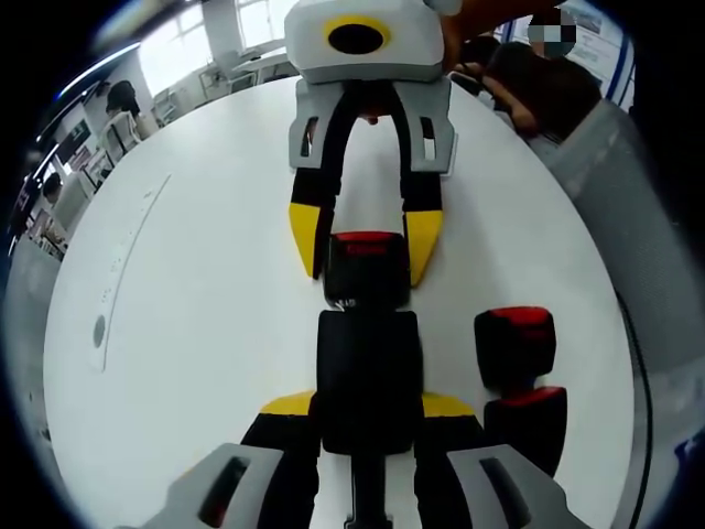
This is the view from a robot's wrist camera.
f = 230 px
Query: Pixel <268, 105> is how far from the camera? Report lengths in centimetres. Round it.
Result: approximately 32cm
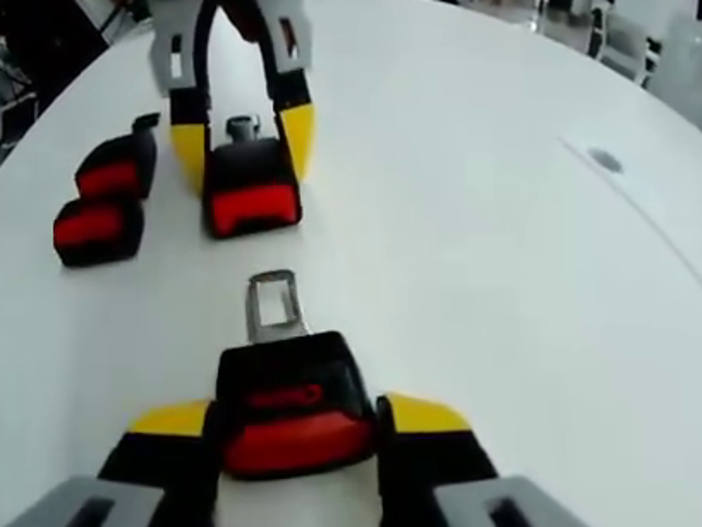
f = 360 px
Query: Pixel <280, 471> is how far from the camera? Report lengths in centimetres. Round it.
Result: approximately 10cm
